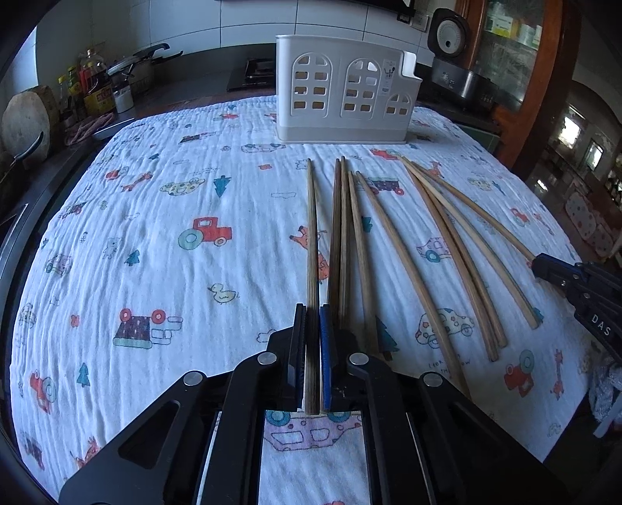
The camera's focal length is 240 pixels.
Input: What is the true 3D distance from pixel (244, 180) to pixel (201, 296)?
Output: I get 128 mm.
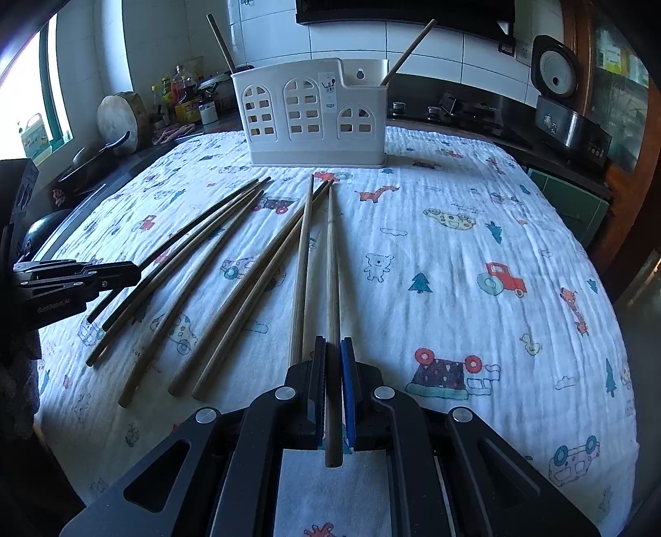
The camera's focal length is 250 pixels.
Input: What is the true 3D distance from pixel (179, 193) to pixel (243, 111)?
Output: I get 142 mm.
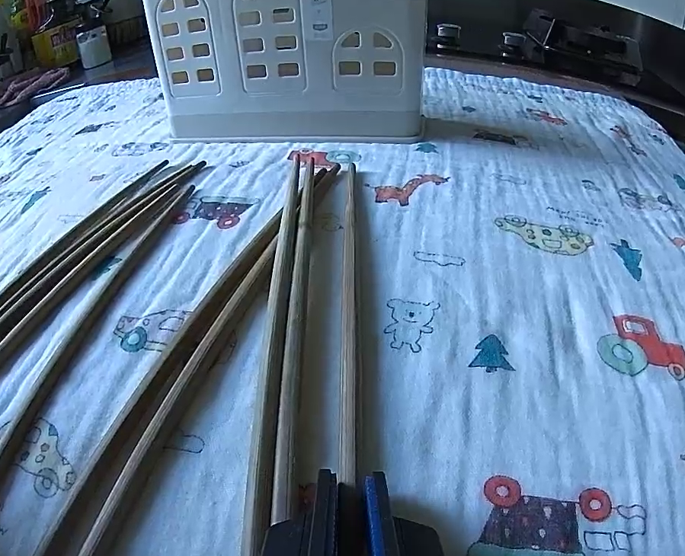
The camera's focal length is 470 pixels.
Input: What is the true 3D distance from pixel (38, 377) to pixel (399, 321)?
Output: I get 142 mm.
